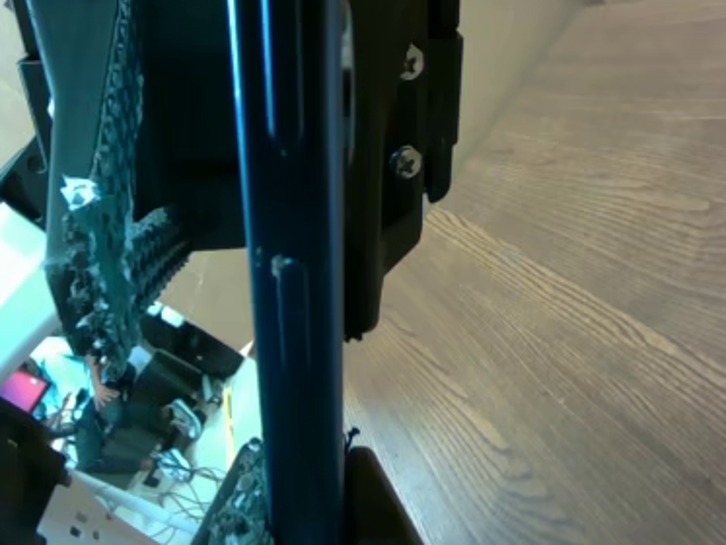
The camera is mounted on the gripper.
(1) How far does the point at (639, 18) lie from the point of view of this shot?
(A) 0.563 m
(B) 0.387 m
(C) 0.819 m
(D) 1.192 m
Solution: C
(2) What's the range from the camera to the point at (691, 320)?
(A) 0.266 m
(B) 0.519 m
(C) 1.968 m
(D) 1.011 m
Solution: B
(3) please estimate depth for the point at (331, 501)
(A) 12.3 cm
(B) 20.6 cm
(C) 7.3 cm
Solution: C
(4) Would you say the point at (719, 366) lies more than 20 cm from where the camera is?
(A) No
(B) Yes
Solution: B
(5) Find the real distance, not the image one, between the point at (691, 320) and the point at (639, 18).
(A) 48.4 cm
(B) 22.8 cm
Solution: A
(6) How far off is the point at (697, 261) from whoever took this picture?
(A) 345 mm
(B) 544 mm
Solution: B
